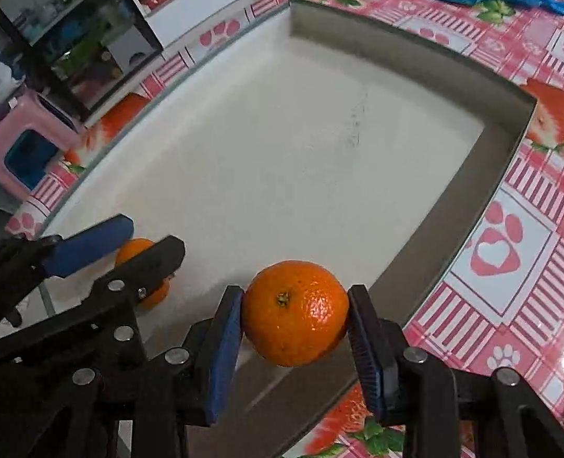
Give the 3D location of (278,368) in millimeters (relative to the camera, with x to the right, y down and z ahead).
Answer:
(-2, 68, 147)

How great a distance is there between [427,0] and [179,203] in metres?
0.306

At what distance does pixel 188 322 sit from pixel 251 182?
0.296ft

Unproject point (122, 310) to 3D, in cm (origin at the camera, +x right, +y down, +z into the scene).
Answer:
(-5.8, 3.0, 10.4)

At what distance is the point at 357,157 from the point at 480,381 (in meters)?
0.143

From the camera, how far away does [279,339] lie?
0.324ft

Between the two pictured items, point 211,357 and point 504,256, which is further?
point 504,256

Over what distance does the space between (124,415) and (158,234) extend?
0.474ft

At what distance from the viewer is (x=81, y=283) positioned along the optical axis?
0.193 metres

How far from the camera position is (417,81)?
0.630ft

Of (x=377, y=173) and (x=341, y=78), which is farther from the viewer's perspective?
(x=341, y=78)

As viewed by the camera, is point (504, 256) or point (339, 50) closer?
point (504, 256)

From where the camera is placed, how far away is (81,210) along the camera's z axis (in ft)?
0.671

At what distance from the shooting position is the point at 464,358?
5.01 inches

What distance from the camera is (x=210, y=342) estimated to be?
0.085 metres

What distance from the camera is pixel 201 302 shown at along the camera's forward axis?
0.170 meters

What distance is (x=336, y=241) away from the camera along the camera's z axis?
0.165m

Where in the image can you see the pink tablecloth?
[563,78]
